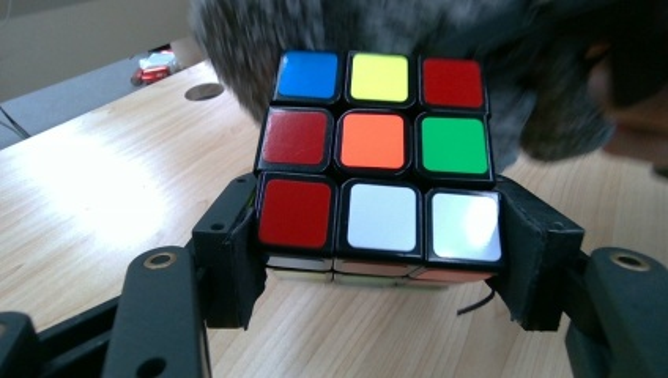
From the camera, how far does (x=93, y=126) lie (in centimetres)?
37.9

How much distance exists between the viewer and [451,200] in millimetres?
85

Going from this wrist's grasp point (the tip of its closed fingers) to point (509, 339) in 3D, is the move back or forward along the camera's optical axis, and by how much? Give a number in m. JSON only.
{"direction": "forward", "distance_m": 0.072}

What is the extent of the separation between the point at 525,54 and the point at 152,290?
12.7 cm

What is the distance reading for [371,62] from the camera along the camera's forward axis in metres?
0.096

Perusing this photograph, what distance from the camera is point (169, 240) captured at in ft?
0.819

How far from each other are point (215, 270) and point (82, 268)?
221 mm

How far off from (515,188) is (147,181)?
0.982 feet

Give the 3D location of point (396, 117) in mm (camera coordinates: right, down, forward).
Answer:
(17, -19, 91)

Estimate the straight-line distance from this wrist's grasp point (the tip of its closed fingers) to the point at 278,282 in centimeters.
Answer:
12.6

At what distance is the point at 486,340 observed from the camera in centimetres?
18.5

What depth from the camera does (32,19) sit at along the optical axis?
1156 mm

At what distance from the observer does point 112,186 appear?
0.978 feet

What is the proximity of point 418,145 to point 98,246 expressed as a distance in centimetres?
25.7

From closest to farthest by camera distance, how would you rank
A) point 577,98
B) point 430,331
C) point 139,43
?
point 577,98, point 430,331, point 139,43

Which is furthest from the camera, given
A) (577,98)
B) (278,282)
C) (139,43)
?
(139,43)

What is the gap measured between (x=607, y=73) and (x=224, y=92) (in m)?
0.398

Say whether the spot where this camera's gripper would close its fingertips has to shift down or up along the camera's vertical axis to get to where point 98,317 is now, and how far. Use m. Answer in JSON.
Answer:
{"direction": "down", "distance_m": 0.018}

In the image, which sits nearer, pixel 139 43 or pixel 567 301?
pixel 567 301

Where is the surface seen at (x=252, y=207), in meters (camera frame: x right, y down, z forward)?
(-0.020, 0.005, 0.086)

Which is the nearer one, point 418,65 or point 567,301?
point 567,301

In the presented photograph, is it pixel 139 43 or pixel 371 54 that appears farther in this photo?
pixel 139 43

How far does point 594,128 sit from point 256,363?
0.640 feet

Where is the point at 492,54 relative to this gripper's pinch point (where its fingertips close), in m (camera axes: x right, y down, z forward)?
(0.044, -0.053, 0.002)

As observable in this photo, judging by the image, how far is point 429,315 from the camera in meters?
0.197

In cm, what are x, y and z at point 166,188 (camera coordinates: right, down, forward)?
(-14.4, -0.1, 29.4)

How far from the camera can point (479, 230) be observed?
8.3cm
